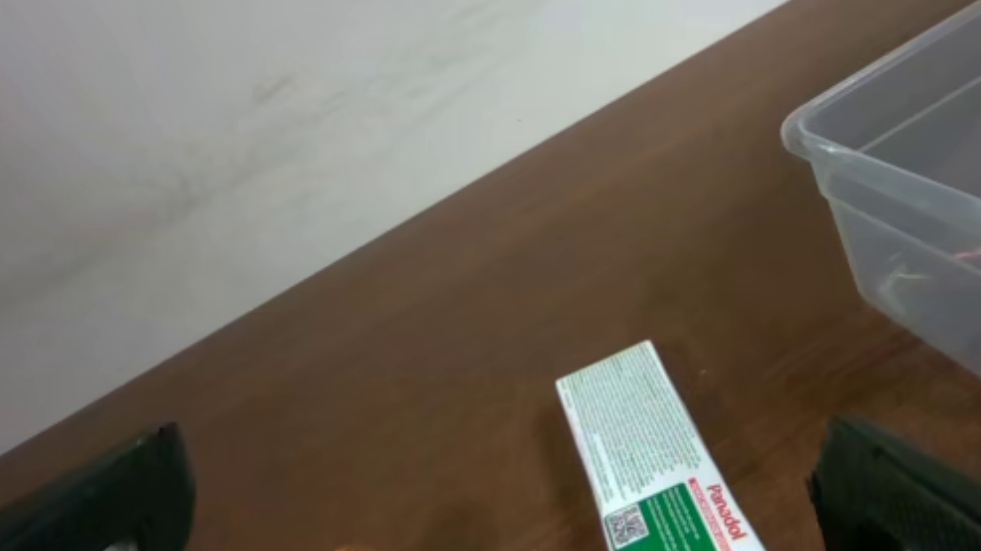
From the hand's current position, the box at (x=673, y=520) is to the right.
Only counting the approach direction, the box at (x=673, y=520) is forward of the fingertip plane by 9.1cm.
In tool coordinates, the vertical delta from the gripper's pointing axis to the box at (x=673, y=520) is 12.6cm down.
